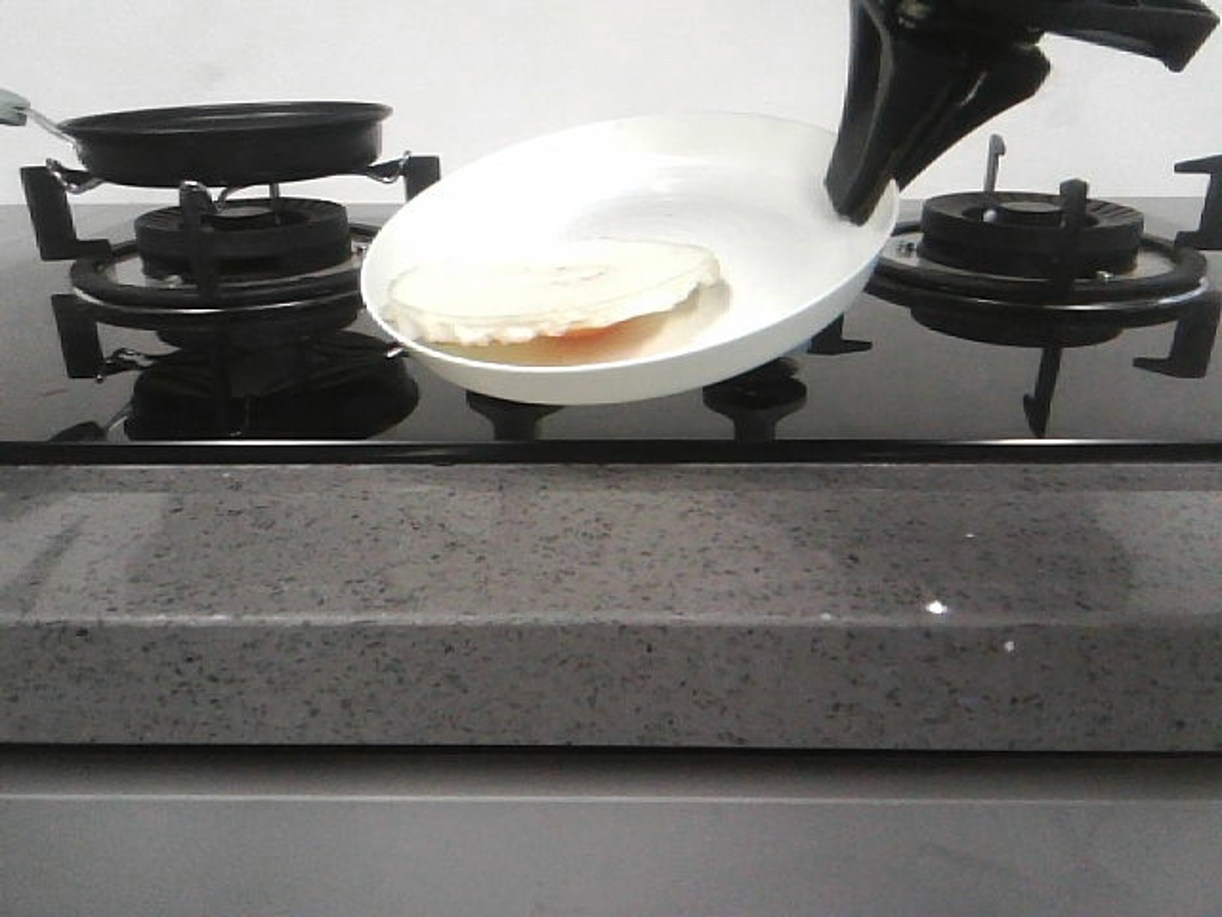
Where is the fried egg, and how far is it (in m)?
(627, 295), 0.267 m
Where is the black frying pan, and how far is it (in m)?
(186, 144), 0.430 m
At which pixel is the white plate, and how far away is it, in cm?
(634, 255), 55.1 cm
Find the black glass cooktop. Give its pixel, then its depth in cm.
(883, 396), 48.8 cm
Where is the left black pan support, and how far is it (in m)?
(121, 298), 0.457 m
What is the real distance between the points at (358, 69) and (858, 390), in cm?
50.5
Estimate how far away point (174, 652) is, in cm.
23.6
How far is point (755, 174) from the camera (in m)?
0.378
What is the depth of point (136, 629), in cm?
23.4
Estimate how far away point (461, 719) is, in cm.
24.3
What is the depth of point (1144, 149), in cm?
76.4
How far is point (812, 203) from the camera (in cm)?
35.1
